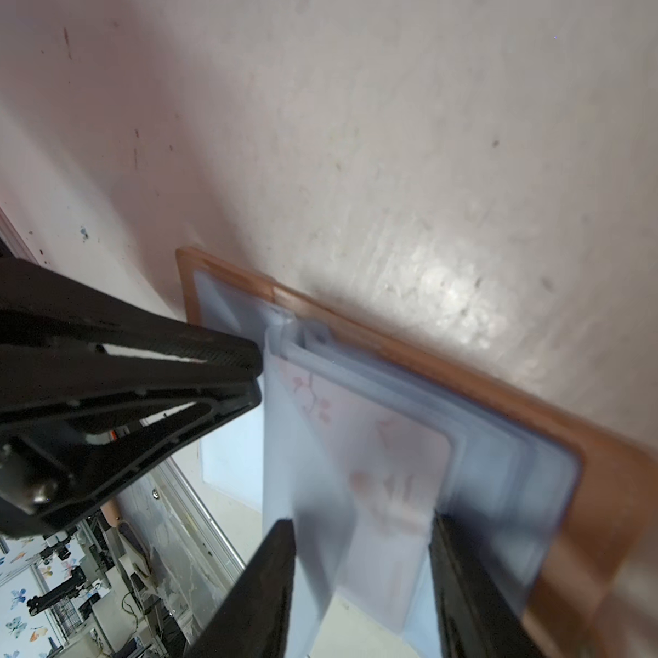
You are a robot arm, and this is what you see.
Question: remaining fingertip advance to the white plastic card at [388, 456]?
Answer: That'd be 0.014 m.

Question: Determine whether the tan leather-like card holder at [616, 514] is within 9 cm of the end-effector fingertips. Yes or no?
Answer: Yes.

